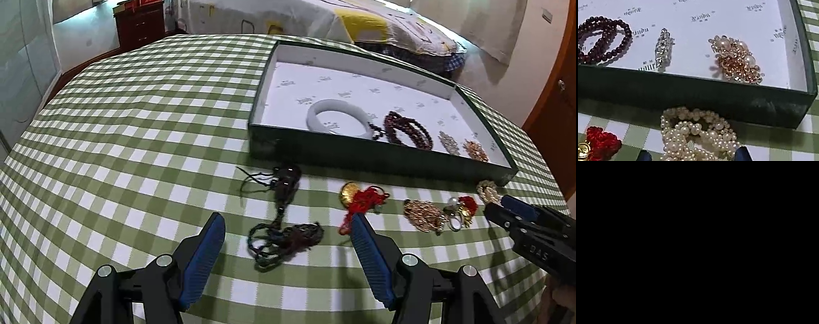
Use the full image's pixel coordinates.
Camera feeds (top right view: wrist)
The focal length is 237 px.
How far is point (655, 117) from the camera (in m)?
0.148
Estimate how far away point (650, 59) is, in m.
0.181
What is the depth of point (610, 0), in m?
0.253
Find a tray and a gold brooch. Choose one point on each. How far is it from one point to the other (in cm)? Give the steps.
Tray: at (800, 49), depth ~ 14.7 cm
Gold brooch: at (736, 61), depth ~ 16.0 cm
Gap in the image plane ~ 4.4 cm
Depth gap = 16.0 - 14.7 = 1.3 cm
Straight-line distance = sqrt(gap in the image plane**2 + depth gap**2) = sqrt(4.4**2 + 1.3**2) = 4.6 cm
